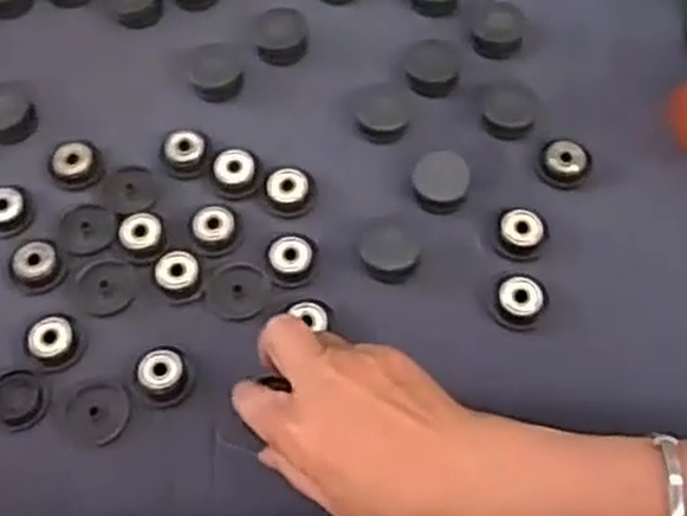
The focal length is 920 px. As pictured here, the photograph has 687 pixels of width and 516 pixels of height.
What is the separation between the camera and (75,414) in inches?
19.07

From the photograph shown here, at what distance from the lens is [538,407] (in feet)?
1.634

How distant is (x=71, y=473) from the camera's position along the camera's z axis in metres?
0.473

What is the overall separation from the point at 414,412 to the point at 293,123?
0.234m

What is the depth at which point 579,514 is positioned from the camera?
38.4 cm

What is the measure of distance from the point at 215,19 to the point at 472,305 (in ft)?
0.850

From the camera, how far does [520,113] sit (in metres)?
0.557

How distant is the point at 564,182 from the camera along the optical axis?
536 millimetres

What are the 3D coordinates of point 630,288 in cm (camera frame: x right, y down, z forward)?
(15.7, 1.7, 49.9)

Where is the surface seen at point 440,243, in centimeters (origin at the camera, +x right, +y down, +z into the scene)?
(5.5, -0.8, 52.4)

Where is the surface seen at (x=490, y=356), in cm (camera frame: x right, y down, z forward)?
(8.0, 5.4, 50.1)

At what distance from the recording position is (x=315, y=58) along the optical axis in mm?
597

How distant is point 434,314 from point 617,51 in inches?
8.26

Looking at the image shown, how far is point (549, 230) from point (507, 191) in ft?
0.115

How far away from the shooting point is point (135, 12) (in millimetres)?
607

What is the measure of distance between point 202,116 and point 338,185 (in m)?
0.097

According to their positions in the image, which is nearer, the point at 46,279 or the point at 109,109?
the point at 46,279

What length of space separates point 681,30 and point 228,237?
31.7 centimetres

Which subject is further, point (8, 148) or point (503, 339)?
point (8, 148)

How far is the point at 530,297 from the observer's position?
494mm

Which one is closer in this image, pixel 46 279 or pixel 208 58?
pixel 46 279
